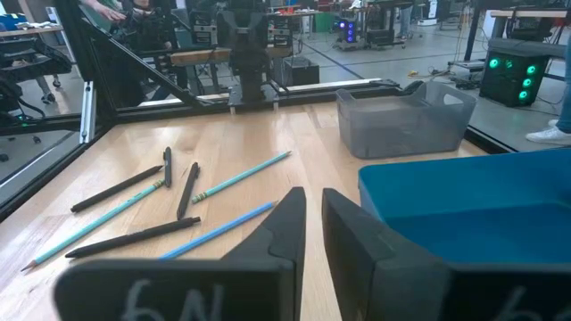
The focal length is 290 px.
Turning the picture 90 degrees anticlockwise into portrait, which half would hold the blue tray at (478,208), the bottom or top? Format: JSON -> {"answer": "top"}
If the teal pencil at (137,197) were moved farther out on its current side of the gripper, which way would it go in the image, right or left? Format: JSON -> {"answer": "left"}
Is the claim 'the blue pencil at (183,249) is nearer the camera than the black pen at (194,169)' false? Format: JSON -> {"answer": "no"}
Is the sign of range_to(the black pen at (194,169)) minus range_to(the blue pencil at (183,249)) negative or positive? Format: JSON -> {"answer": "positive"}
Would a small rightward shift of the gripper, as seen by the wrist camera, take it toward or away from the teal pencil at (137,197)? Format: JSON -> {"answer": "away from"}
